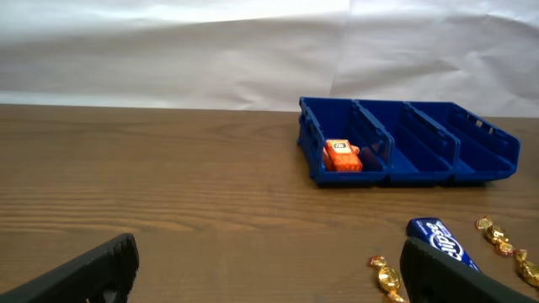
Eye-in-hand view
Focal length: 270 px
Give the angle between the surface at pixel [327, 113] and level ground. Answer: 85°
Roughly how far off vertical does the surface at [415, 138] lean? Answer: 2°
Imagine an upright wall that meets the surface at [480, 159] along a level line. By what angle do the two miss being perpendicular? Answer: 89°
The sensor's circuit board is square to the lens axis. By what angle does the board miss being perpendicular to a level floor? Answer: 31°
